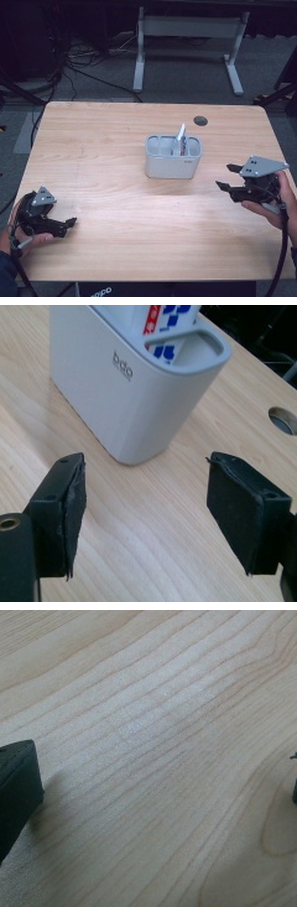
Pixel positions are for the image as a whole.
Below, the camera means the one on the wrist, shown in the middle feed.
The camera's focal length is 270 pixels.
Q: What depth would a depth sensor at the camera report for the spot at [175, 482]?
A. 25 cm
B. 13 cm
C. 6 cm
A: A. 25 cm
Q: Camera-to-holder at [136, 384] range?
A. 26 cm
B. 38 cm
C. 18 cm
A: C. 18 cm
Q: Tell me how far into the scene the spot at [103, 444] sits, measured from the camera.
A. 25 cm
B. 16 cm
C. 39 cm
A: A. 25 cm
